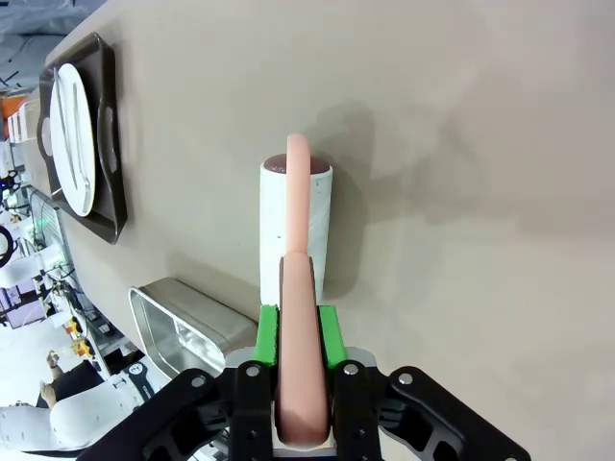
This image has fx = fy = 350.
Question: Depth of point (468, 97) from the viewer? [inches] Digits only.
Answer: 6.3

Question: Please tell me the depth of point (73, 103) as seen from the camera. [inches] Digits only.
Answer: 16.8

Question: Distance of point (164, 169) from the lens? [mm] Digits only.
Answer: 341

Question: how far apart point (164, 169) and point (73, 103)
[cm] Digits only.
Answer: 26.7

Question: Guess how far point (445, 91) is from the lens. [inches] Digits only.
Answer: 6.5

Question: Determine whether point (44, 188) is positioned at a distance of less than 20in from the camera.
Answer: no

